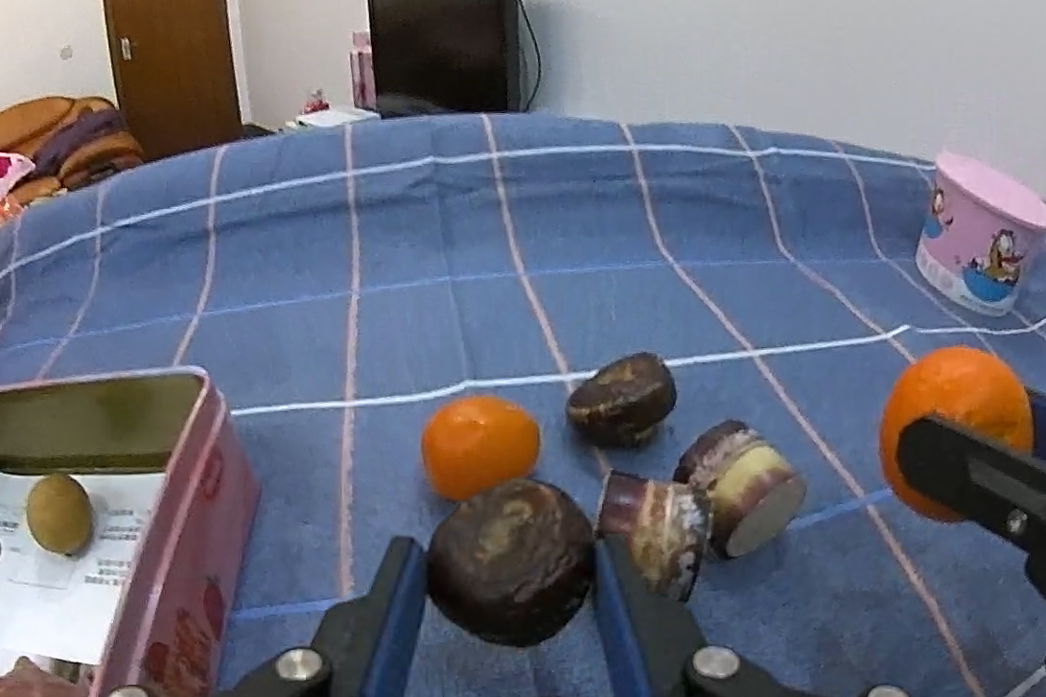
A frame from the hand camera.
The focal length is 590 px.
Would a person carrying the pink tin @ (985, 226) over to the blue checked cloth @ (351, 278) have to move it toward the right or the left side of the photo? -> left
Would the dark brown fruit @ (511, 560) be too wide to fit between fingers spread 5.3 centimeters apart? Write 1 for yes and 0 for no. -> 0
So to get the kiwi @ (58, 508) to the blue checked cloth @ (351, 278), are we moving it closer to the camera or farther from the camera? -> farther
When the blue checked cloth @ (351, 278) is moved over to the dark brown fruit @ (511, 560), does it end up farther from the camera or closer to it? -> closer
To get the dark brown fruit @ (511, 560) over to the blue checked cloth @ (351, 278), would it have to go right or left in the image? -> left
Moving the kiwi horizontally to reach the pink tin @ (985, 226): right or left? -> right
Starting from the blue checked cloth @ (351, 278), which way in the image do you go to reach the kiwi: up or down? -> down
